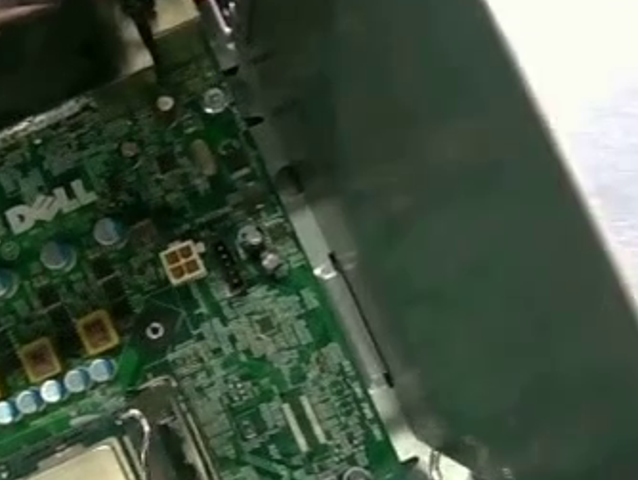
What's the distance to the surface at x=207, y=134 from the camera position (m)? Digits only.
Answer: 0.225
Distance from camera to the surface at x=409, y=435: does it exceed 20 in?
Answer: No
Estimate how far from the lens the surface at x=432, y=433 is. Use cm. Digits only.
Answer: 20.8
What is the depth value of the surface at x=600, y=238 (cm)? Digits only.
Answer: 8.8
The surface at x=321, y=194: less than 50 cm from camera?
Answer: Yes
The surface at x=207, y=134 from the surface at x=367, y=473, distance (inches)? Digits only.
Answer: 4.3
